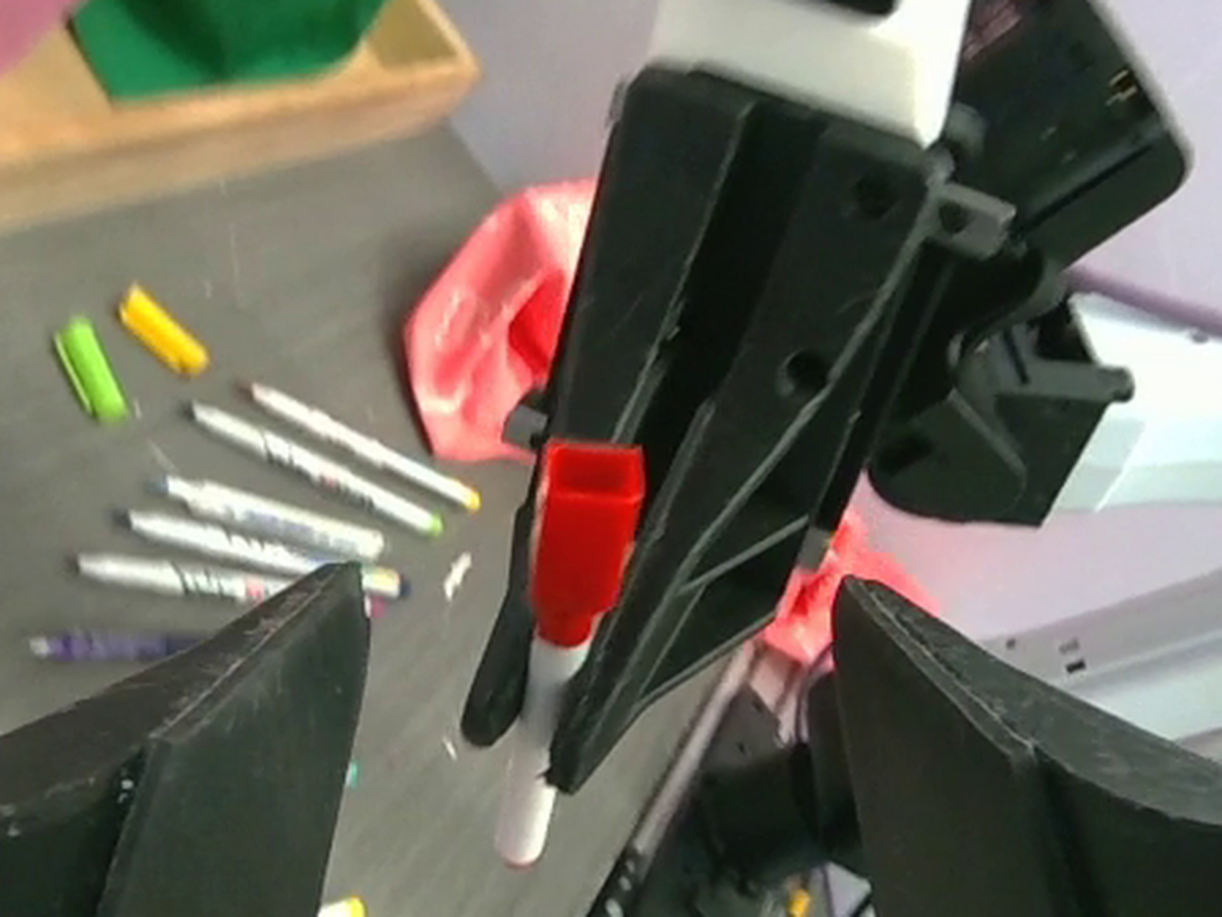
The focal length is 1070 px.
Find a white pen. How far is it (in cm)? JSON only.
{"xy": [276, 450], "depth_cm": 47.1}
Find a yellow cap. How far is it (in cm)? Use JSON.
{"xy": [142, 317], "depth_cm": 44.9}
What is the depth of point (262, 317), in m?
0.514
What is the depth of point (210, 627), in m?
0.409
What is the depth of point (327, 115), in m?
0.573
